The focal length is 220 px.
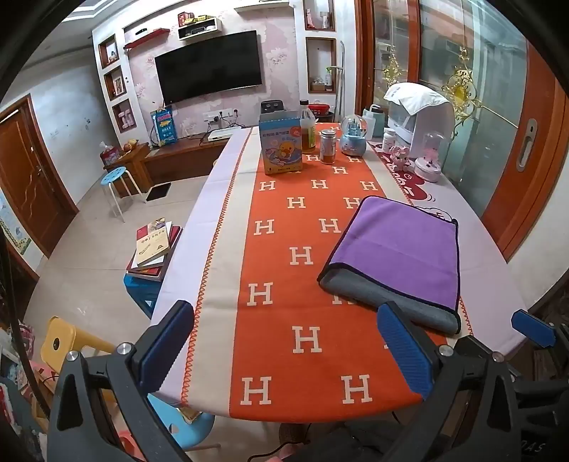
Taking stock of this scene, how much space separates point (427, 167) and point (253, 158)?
62.4 cm

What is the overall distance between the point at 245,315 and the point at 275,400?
156 millimetres

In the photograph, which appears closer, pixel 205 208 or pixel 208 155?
pixel 205 208

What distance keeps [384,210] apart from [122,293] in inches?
65.50

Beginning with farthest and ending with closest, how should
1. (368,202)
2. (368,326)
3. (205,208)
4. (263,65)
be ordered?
(263,65), (205,208), (368,202), (368,326)

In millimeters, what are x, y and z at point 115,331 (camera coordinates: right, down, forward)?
(-1112, 601, 1039)

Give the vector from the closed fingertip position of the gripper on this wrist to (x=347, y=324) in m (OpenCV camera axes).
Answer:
(0.108, 0.106, 0.204)

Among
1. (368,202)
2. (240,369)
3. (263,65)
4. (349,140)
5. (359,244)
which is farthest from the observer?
(263,65)

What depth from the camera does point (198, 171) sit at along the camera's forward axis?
214.1cm

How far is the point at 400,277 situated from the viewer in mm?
382

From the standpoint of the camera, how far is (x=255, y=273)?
1.379 ft

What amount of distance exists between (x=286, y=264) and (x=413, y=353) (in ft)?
1.20

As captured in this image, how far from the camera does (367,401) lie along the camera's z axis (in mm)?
241

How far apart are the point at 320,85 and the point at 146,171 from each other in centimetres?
211.0

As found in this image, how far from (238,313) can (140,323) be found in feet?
3.81

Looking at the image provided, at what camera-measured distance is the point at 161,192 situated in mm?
2074

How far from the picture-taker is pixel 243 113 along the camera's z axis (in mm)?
2057

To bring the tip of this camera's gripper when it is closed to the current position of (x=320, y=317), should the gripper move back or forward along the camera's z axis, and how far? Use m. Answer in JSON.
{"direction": "forward", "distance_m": 0.219}

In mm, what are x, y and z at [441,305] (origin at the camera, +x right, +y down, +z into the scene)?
(293, 119, 313)

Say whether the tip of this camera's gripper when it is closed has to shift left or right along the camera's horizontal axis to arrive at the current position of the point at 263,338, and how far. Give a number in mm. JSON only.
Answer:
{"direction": "left", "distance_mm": 32}

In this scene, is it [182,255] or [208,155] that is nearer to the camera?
[182,255]

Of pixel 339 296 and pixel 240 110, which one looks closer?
pixel 339 296

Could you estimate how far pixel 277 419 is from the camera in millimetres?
240

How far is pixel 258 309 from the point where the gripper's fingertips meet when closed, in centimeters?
25.5

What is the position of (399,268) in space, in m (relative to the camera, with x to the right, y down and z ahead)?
(0.235, 0.056, 0.395)

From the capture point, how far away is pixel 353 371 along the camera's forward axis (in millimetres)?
279

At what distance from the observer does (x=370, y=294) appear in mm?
348
